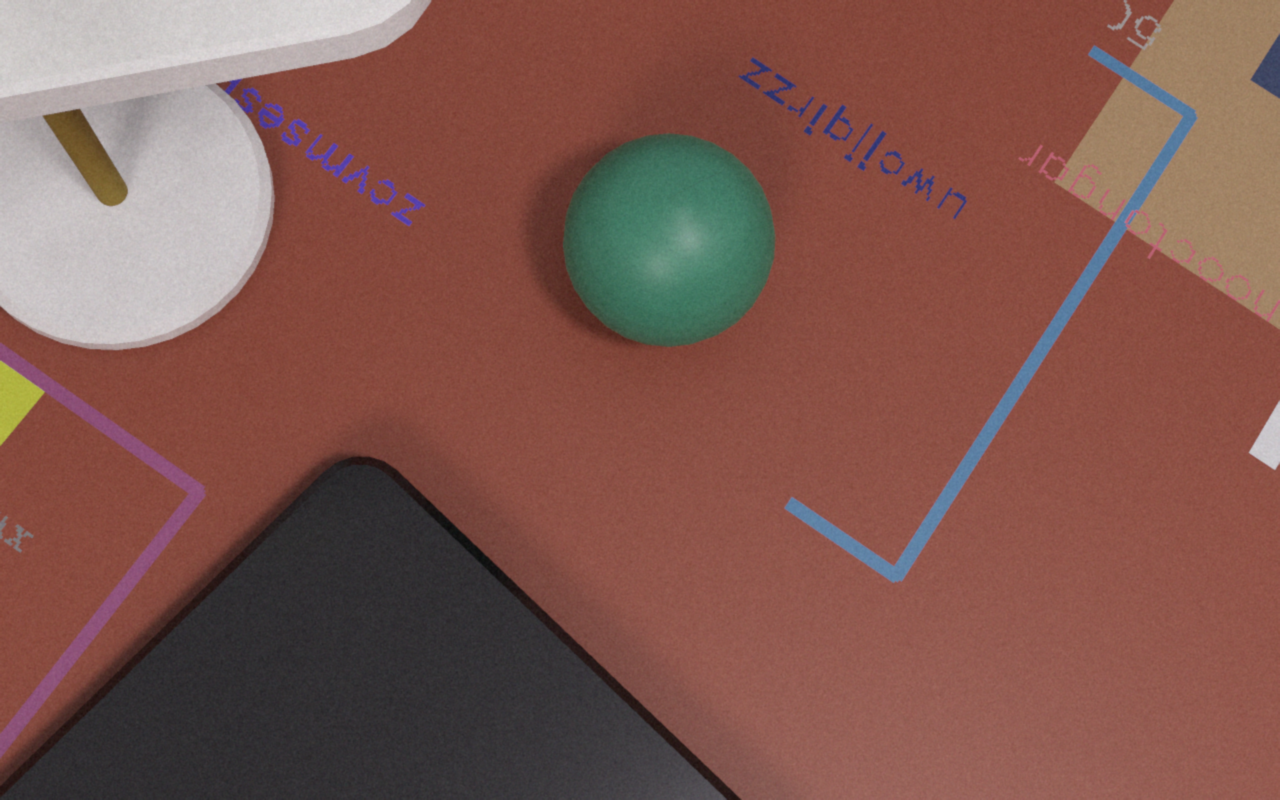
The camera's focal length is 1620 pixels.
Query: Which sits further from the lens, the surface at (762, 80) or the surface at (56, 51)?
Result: the surface at (762, 80)
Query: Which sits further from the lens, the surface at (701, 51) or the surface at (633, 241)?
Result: the surface at (701, 51)
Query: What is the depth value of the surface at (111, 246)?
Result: 30.9 cm
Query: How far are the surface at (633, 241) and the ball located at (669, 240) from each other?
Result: 0.6 cm
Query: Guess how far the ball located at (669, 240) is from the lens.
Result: 28.5 cm
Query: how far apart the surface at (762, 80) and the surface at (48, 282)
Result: 14.7 cm
